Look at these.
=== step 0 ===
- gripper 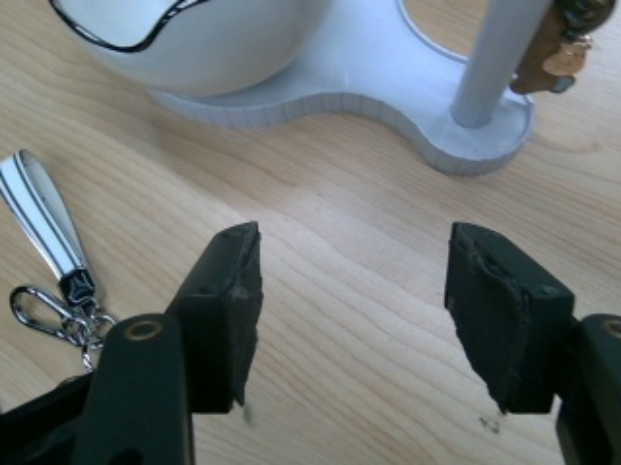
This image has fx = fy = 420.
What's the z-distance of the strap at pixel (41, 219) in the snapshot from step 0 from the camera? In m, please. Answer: ~0.205 metres.
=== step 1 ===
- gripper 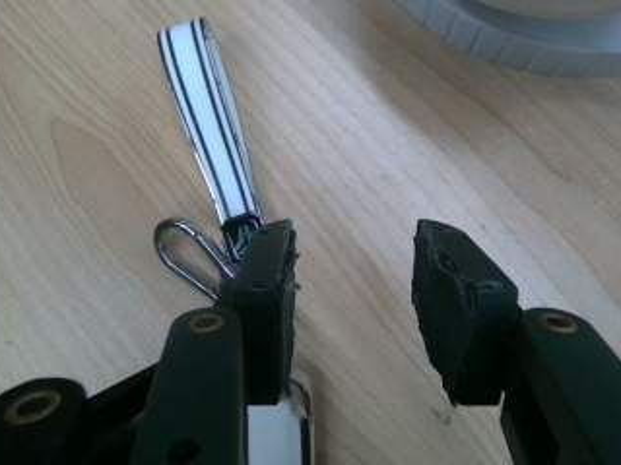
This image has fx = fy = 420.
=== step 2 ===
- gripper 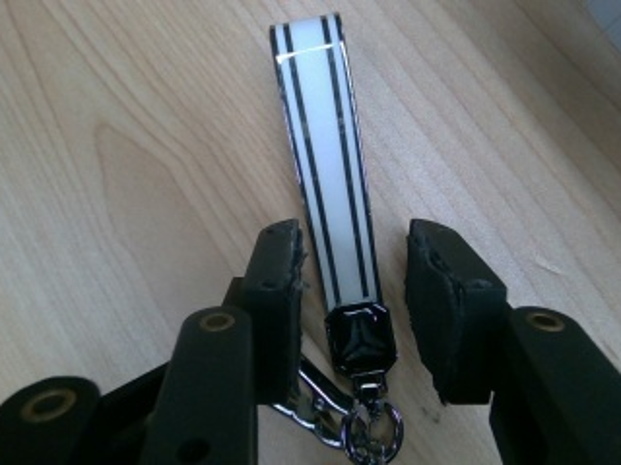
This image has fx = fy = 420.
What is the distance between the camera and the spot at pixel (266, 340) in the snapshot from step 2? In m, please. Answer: ~0.074 metres.
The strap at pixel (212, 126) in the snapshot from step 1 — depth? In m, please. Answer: ~0.143 metres.
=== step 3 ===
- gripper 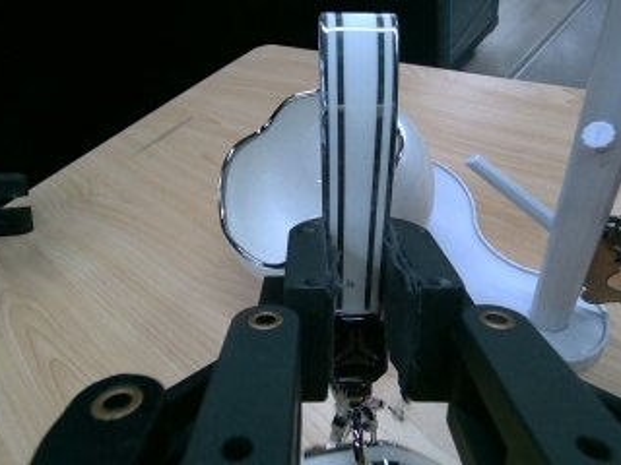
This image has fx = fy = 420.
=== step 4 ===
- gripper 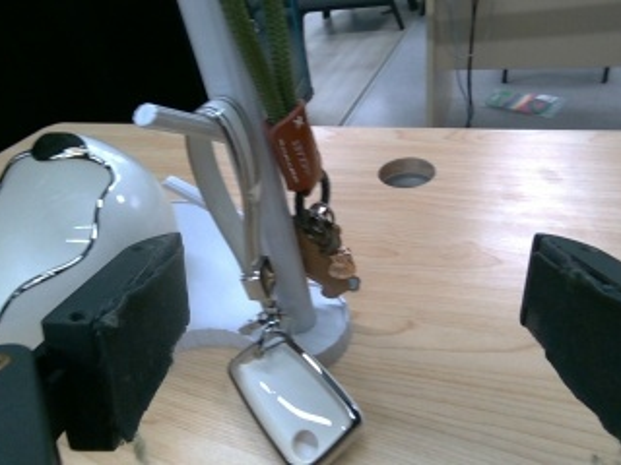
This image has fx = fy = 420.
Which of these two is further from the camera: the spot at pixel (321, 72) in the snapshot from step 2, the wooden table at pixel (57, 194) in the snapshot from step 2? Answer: The wooden table at pixel (57, 194) in the snapshot from step 2.
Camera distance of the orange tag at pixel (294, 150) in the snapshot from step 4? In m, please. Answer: ~0.170 metres.
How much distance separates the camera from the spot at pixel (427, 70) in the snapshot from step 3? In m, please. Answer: ~0.486 metres.
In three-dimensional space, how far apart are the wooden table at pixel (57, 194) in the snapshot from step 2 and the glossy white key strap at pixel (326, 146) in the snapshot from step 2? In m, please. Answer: ~0.080 metres.
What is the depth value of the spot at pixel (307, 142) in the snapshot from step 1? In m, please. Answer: ~0.156 metres.
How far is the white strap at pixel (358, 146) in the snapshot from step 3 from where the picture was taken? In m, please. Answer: ~0.083 metres.
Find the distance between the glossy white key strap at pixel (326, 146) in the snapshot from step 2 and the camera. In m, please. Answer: ~0.097 metres.
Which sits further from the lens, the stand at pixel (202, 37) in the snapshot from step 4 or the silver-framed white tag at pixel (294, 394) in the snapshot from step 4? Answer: The silver-framed white tag.
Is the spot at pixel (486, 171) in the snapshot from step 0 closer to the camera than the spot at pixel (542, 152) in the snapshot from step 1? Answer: No.
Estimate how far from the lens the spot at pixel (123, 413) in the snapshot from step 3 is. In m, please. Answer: ~0.055 metres.
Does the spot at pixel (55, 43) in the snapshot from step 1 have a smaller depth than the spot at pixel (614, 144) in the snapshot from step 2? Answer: No.
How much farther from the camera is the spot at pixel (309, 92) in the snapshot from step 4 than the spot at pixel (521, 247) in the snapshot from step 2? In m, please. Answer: 1.986 metres.
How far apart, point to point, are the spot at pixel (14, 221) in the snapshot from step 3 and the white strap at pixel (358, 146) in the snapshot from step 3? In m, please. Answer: ~0.361 metres.
